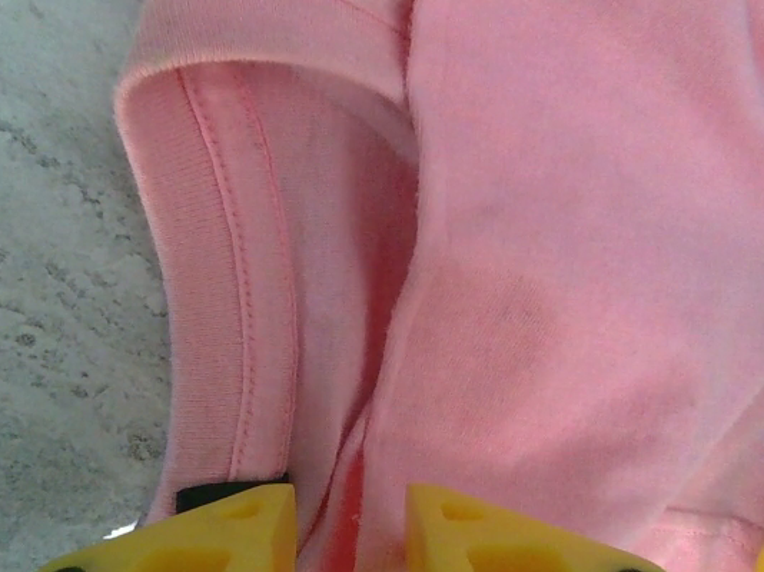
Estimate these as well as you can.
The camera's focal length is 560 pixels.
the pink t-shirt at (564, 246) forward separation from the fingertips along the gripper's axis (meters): 0.030
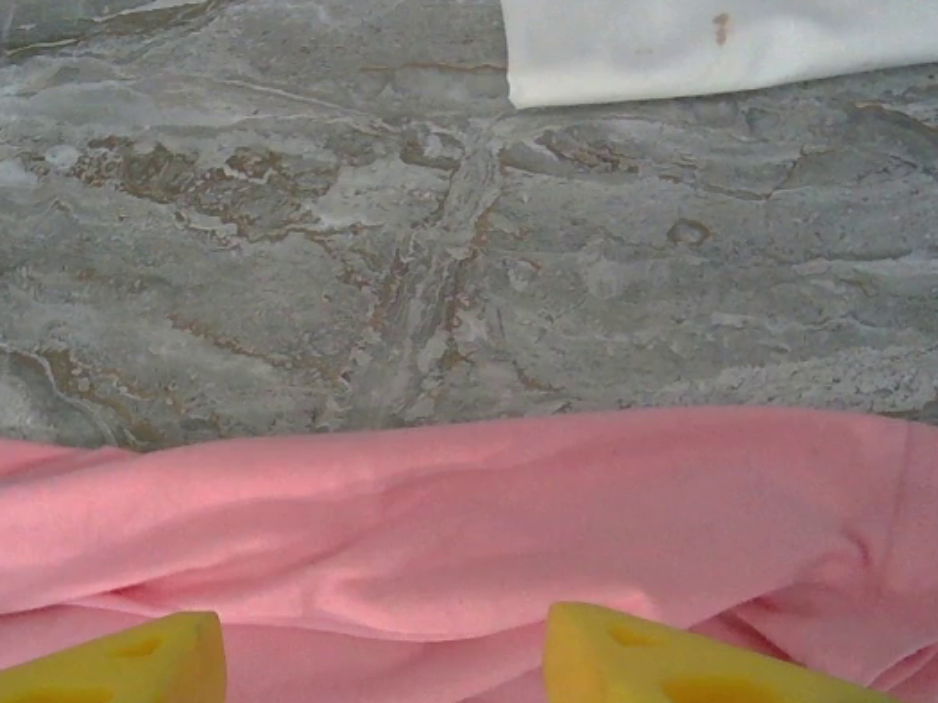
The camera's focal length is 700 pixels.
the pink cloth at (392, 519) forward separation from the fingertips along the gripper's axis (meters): 0.116
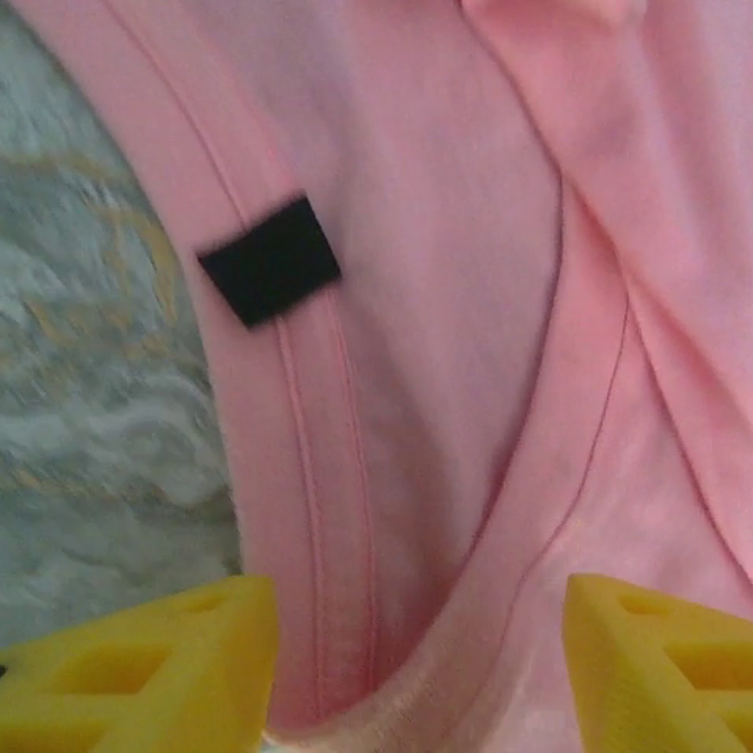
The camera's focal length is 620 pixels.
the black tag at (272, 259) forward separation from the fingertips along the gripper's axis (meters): 0.033
